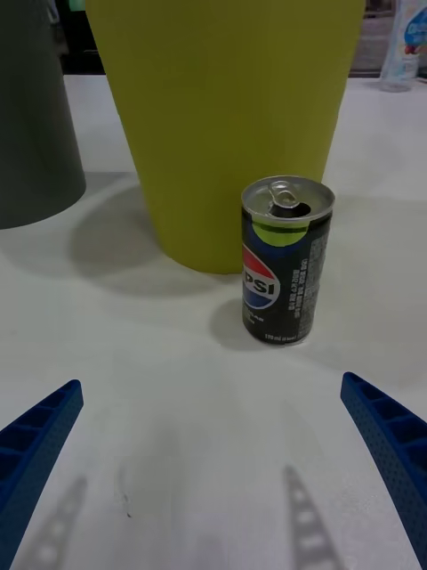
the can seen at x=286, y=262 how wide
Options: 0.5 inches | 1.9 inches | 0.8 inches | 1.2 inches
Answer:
1.9 inches
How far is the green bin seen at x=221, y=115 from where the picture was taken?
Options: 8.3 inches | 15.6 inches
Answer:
8.3 inches
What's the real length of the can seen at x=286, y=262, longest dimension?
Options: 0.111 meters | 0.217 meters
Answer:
0.111 meters
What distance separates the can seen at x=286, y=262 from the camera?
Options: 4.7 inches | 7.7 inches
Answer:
7.7 inches
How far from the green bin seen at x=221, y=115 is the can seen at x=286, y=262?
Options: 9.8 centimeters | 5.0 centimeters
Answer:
9.8 centimeters
